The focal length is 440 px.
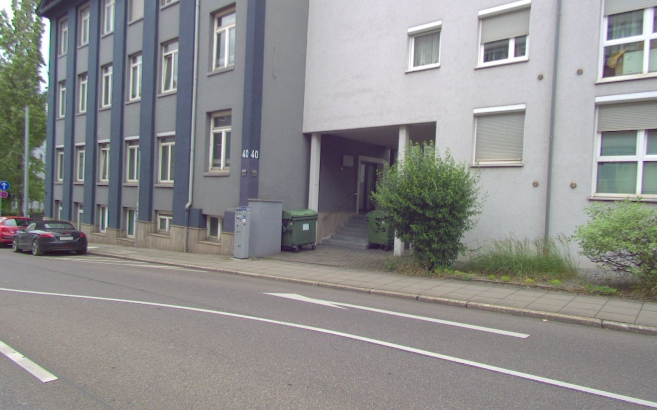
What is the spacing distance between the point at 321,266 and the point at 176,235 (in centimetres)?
768

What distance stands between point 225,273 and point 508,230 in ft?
25.6

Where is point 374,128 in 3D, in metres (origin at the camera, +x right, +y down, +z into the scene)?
(1.56, -2.56, 15.27)

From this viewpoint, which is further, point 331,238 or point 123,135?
point 123,135

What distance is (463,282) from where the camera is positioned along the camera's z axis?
388 inches

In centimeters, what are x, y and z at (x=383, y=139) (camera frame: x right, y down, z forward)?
(233, -272, 1889)

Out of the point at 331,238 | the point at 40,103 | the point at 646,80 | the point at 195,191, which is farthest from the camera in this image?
the point at 40,103

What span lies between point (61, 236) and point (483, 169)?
15.2m

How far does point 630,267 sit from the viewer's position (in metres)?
8.52

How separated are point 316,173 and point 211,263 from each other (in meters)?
5.28

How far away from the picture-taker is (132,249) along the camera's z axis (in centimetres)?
1909

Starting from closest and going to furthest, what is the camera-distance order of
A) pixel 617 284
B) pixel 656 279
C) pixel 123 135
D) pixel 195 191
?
pixel 656 279
pixel 617 284
pixel 195 191
pixel 123 135

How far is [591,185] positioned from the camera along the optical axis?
10874 millimetres

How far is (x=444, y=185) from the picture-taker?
10.5 m

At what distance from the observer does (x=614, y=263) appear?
8658 millimetres

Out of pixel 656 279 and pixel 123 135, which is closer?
pixel 656 279

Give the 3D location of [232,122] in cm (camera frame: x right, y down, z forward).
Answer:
(-345, -287, 1572)

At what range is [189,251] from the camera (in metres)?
16.9

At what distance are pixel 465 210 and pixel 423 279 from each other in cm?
197

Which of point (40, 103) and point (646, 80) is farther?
point (40, 103)

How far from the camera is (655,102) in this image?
33.6ft

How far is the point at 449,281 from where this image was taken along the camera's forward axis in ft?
32.8

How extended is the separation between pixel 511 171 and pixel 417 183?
328cm
